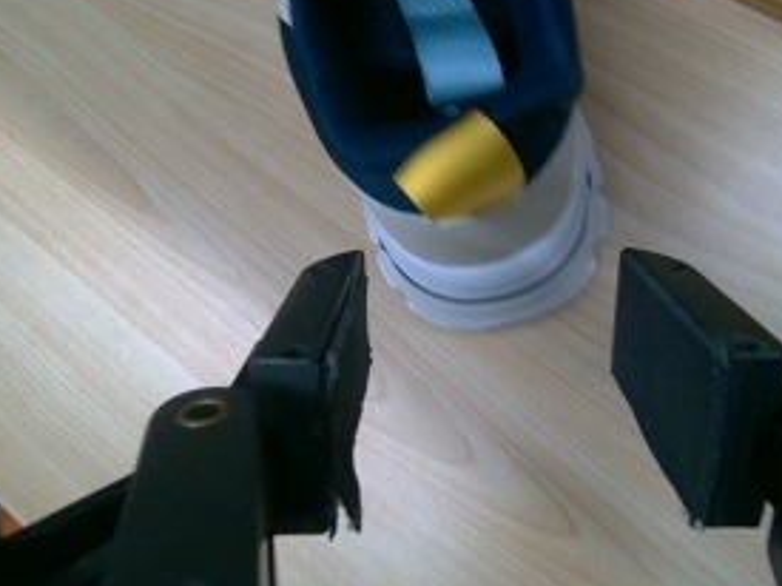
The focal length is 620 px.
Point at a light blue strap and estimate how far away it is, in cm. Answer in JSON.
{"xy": [453, 46], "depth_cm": 16.7}
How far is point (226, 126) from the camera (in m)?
0.244
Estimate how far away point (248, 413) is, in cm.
6.8
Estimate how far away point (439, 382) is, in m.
0.211
